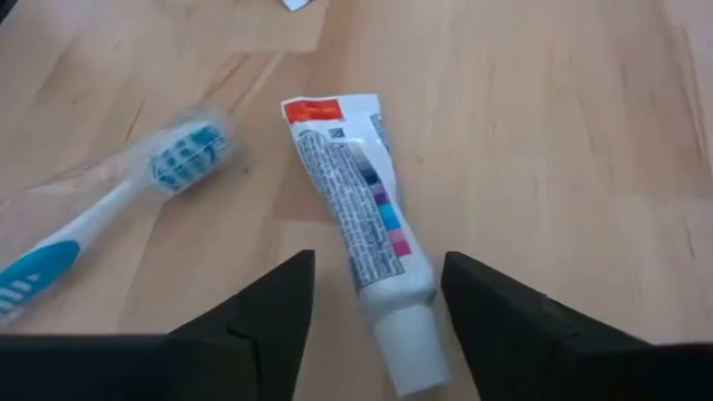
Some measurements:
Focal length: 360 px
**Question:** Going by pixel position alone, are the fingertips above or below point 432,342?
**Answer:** In the image, the fingertips are above point 432,342.

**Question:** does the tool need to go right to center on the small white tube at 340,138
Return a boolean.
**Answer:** False

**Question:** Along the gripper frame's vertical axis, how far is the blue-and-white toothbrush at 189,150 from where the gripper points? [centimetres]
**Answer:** Move 2.7 centimetres up.

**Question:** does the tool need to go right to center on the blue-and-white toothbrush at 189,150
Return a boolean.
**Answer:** False

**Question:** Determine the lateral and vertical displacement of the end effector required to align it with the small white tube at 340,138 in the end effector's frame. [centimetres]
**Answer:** Move 1.5 centimetres left and 3.3 centimetres up.

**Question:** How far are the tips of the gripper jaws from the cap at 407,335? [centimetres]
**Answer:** That's about 2.6 centimetres.

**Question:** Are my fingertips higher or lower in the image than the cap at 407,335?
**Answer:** In the image, the fingertips appear higher than the cap at 407,335.

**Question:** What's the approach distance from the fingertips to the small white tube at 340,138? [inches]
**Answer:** About 1.0 inches along the axis.

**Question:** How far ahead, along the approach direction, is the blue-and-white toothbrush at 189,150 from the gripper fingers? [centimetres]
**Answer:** 3.3 centimetres along the approach axis.

